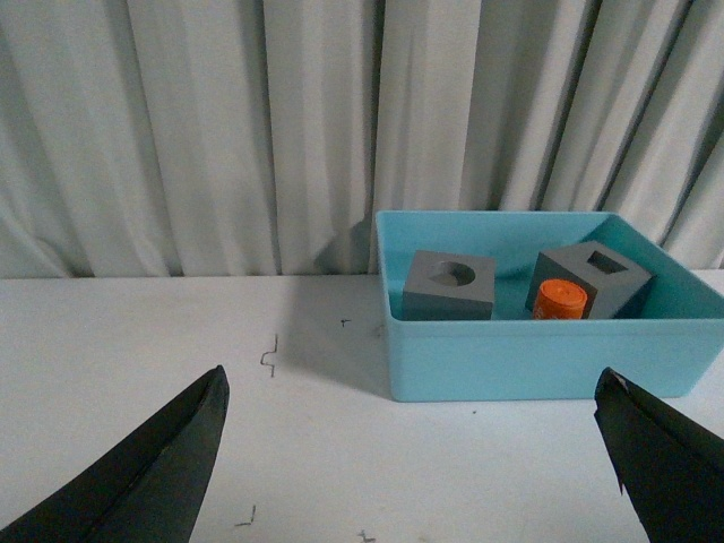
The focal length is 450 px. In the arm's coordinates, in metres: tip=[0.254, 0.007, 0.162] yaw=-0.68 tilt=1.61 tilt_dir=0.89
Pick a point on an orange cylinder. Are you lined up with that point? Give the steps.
Orange cylinder: at (561, 299)
Where the gripper would land, going straight down: below the image
Offset right in the image ≈ 0.197 m
Offset up in the image ≈ 0.306 m
Image right, in the arm's axes = (cos(yaw), sin(yaw)) = (cos(-0.68), sin(-0.68)) = (0.778, -0.629)
Image up, in the arm's axes = (-sin(yaw), cos(yaw)) = (0.629, 0.778)
Move = offset right × image right + offset up × image up = 0.197 × (0.778, -0.629) + 0.306 × (0.629, 0.778) = (0.346, 0.114) m
Target = tip + move = (0.254, 0.007) + (0.346, 0.114) = (0.600, 0.121) m
Length of the move = √(0.346² + 0.114²) = 0.364 m
Lined up (within 0.02 m)? 0.364 ≥ 0.02, so no
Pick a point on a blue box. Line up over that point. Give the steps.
Blue box: at (509, 356)
Where the gripper would land, going straight down: below the image
Offset right in the image ≈ 0.130 m
Offset up in the image ≈ 0.242 m
Image right, in the arm's axes = (cos(yaw), sin(yaw)) = (cos(-0.68), sin(-0.68)) = (0.778, -0.629)
Image up, in the arm's axes = (-sin(yaw), cos(yaw)) = (0.629, 0.778)
Move = offset right × image right + offset up × image up = 0.130 × (0.778, -0.629) + 0.242 × (0.629, 0.778) = (0.253, 0.107) m
Target = tip + move = (0.254, 0.007) + (0.253, 0.107) = (0.507, 0.114) m
Length of the move = √(0.253² + 0.107²) = 0.275 m
Lined up to begin with (within 0.02 m)? 0.275 ≥ 0.02, so no
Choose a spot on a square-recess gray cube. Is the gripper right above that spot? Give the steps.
Square-recess gray cube: at (448, 287)
Where the gripper would land, going straight down: below the image
Offset right in the image ≈ 0.081 m
Offset up in the image ≈ 0.305 m
Image right, in the arm's axes = (cos(yaw), sin(yaw)) = (cos(-0.68), sin(-0.68)) = (0.778, -0.629)
Image up, in the arm's axes = (-sin(yaw), cos(yaw)) = (0.629, 0.778)
Move = offset right × image right + offset up × image up = 0.081 × (0.778, -0.629) + 0.305 × (0.629, 0.778) = (0.255, 0.186) m
Target = tip + move = (0.254, 0.007) + (0.255, 0.186) = (0.509, 0.193) m
Length of the move = √(0.255² + 0.186²) = 0.316 m
Lined up (within 0.02 m)? 0.316 ≥ 0.02, so no
